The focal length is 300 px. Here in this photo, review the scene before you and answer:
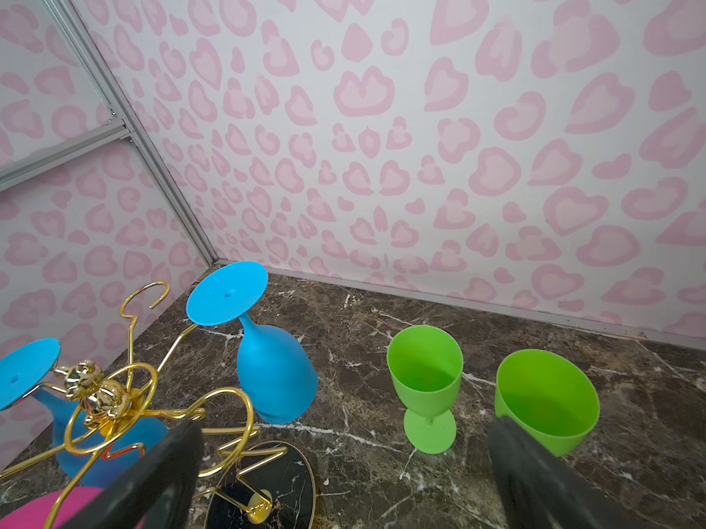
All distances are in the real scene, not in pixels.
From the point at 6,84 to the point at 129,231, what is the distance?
322 millimetres

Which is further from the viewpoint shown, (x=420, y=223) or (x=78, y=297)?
(x=78, y=297)

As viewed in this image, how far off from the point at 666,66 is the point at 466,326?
1.305ft

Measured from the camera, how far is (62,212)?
0.617 metres

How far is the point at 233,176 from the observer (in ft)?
2.262

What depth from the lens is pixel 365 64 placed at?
43.9 centimetres

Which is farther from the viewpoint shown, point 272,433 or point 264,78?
point 264,78

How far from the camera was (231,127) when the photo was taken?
0.606 metres

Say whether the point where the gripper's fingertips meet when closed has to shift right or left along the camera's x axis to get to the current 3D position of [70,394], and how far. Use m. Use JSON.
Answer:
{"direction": "left", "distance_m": 0.186}

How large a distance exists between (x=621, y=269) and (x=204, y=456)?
0.707m

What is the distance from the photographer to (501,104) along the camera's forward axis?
0.400 meters

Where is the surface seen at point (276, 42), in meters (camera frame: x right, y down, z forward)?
(-0.123, -0.333, 0.471)

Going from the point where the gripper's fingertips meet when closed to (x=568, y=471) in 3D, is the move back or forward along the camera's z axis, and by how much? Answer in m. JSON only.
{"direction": "back", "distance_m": 0.021}

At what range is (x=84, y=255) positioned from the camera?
2.160 feet

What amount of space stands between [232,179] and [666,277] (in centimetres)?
80.7

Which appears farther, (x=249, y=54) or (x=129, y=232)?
(x=129, y=232)

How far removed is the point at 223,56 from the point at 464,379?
0.662 metres

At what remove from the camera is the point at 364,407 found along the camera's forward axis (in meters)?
0.481

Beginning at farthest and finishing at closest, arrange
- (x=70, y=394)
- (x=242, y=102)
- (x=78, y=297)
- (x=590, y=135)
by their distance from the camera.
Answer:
(x=78, y=297)
(x=242, y=102)
(x=590, y=135)
(x=70, y=394)

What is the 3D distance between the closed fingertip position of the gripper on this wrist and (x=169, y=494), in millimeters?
49

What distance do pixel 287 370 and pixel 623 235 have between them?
0.491 meters

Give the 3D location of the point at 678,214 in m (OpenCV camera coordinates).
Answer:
(0.414, -0.061, 0.392)

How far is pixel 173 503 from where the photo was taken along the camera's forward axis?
0.079 metres

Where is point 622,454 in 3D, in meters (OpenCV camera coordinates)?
(0.332, 0.219, 0.374)

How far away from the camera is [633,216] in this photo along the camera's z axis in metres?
0.415

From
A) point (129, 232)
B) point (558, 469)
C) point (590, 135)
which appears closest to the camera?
point (558, 469)

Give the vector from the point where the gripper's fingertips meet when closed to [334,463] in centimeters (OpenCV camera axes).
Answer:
(-2.4, 22.0, 33.5)
